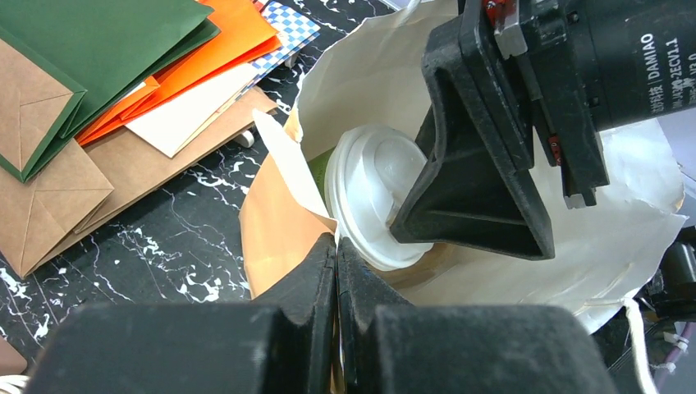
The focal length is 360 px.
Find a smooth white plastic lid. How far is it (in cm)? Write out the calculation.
Position in the image: (375, 164)
Endpoints: (372, 124), (382, 270)
Apparent size = sqrt((382 - 372)^2 + (270 - 124)^2) = 146 px
Actual size ≈ 8.3 cm
Depth = focal length * actual size / apparent size = 360 * 8.3 / 146 = 20.5 cm
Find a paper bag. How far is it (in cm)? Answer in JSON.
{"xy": [615, 235], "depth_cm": 18.3}
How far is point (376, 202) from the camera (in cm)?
19.0
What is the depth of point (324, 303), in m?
0.081
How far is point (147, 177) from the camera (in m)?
0.366
